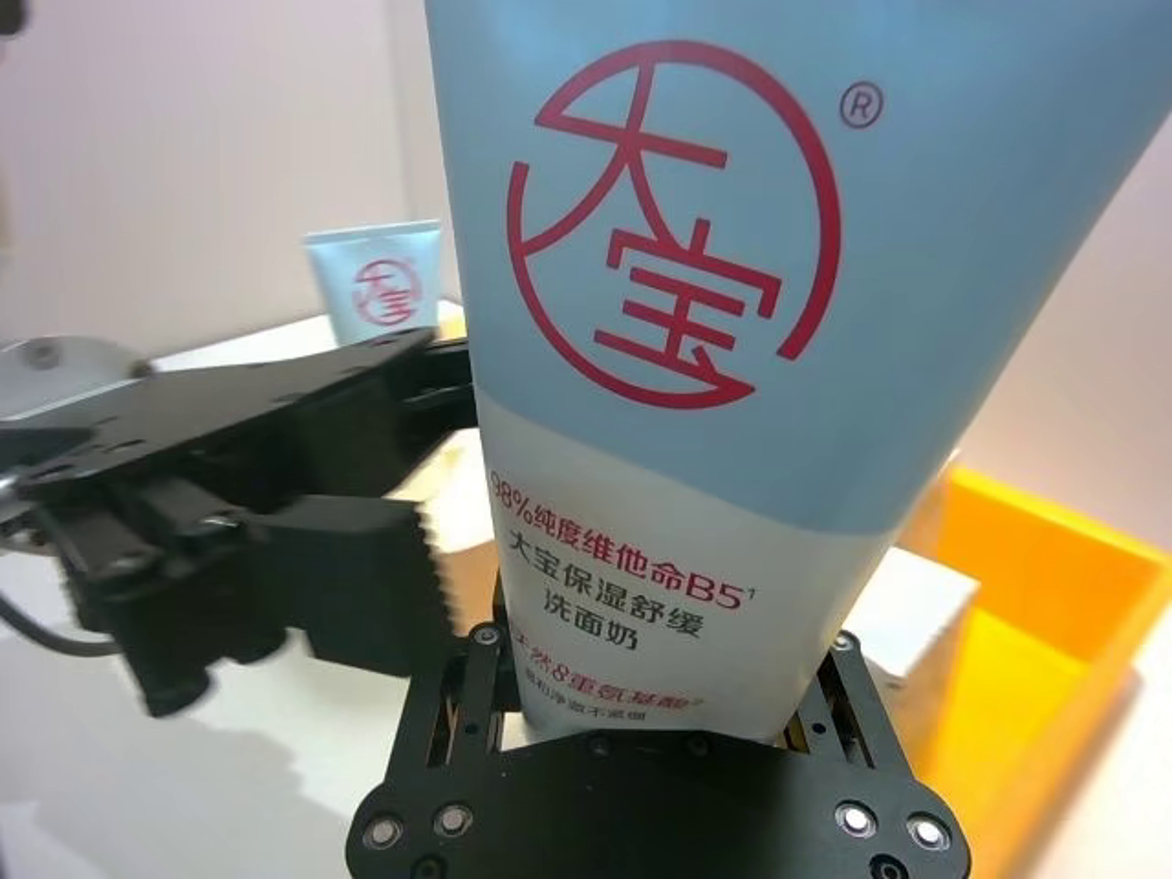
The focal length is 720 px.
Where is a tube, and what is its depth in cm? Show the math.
Location: (376, 273)
Edges: (321, 289), (439, 276)
Size in pixels = sqrt((439 - 321)**2 + (289 - 276)**2) = 119 px
True size ~ 6.8 cm
Depth = focal length * true size / size in pixels = 720 * 6.8 / 119 = 41.1 cm
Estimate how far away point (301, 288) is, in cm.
78.6
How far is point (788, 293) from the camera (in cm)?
7.0
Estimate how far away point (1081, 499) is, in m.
0.421
